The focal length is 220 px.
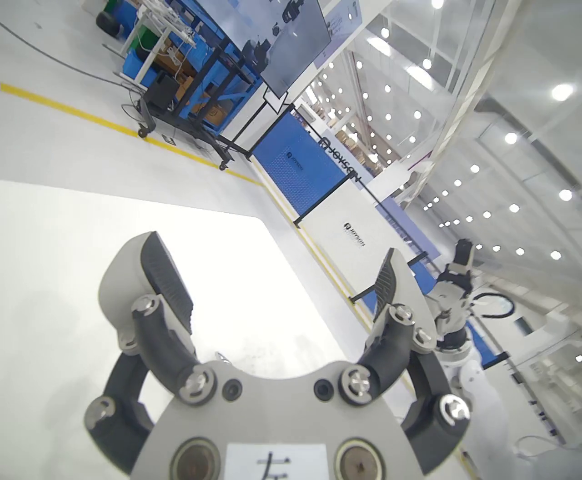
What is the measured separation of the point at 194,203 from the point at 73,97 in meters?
1.090

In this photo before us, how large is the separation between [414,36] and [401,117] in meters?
1.978

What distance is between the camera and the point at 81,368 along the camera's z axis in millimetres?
204

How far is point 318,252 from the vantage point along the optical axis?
3271 mm

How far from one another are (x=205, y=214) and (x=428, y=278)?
117.79 inches

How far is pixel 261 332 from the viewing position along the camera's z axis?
433mm

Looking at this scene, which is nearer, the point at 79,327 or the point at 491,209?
the point at 79,327

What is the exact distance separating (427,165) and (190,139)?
529.8 centimetres

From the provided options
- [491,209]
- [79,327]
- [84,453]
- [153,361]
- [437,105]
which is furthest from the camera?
[491,209]

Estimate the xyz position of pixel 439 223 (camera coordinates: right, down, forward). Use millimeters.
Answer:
(4353, -474, 5895)

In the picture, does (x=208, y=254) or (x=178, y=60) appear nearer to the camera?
(x=208, y=254)

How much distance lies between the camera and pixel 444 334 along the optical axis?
332mm

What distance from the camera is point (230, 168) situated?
277.7 centimetres

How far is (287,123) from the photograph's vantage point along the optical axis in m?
3.307

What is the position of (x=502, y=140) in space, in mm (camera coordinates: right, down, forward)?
(3839, -1741, 3486)

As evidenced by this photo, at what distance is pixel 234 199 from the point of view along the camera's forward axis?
2.309 metres

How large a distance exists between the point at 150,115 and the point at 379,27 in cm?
474.8

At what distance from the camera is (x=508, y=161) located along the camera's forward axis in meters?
3.630

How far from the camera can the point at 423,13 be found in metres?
2.992

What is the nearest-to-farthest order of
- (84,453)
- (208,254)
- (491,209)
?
(84,453), (208,254), (491,209)

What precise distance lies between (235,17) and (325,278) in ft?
9.074

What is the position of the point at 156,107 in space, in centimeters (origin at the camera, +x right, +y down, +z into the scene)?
(-114.8, -121.4, 190.6)

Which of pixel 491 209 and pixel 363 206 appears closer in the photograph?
pixel 363 206
